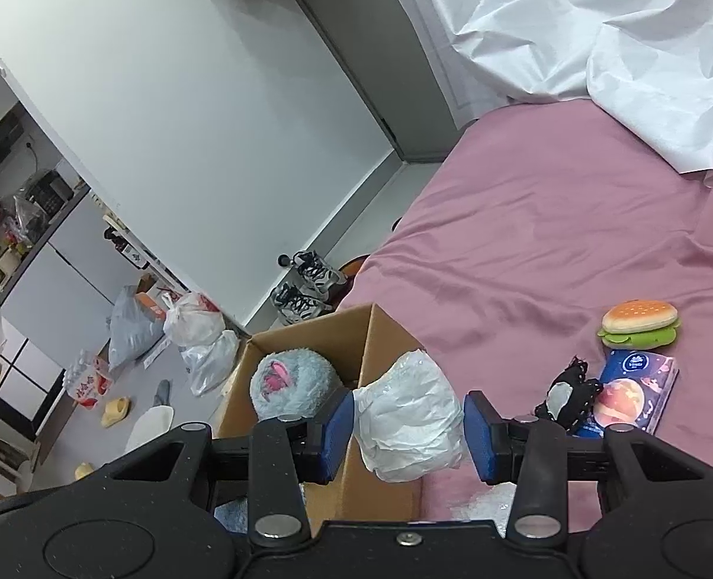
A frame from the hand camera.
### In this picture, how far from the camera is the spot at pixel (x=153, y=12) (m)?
1.05

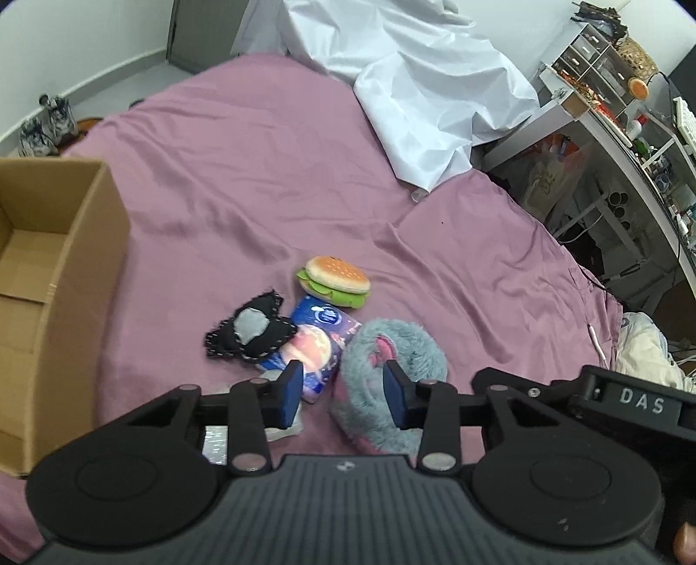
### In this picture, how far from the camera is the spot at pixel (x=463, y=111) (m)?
0.52

